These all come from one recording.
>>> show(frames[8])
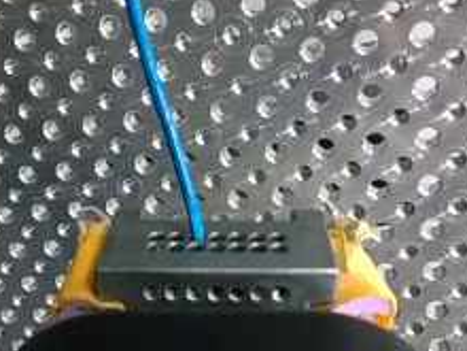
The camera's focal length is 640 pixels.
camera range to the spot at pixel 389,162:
26.3 cm.
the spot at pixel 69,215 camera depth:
30.8 cm.
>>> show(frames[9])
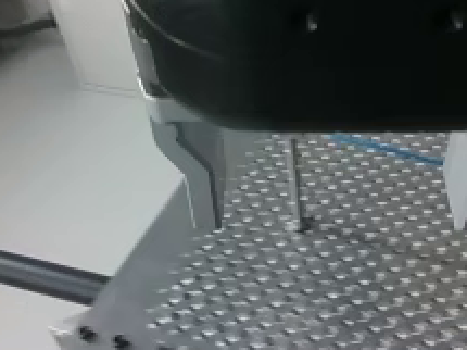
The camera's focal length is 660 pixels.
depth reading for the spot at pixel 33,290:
62.5 cm.
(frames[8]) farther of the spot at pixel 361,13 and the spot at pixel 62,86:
The spot at pixel 62,86.
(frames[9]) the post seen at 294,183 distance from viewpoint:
54.1 cm.
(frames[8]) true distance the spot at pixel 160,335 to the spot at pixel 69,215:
23.6 cm.
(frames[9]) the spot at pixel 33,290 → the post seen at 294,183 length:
26.6 cm.
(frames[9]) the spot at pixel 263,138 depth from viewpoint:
67.8 cm.
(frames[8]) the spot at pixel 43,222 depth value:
31.4 cm.
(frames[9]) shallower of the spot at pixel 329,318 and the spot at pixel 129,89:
The spot at pixel 329,318.
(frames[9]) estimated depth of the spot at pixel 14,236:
169.4 cm.
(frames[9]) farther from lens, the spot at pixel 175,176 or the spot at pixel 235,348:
The spot at pixel 175,176.
